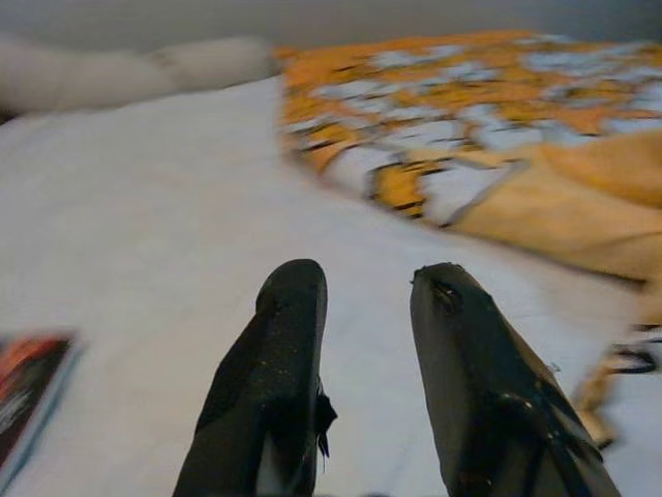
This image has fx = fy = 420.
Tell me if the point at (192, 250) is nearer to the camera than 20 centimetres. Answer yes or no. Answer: no
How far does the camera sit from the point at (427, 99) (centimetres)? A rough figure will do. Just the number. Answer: 81
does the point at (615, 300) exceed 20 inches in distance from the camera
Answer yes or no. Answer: no
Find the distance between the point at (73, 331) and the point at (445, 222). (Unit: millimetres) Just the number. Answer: 368
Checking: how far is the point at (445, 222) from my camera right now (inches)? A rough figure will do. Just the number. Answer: 17
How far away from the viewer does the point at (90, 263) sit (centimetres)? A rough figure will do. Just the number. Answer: 45
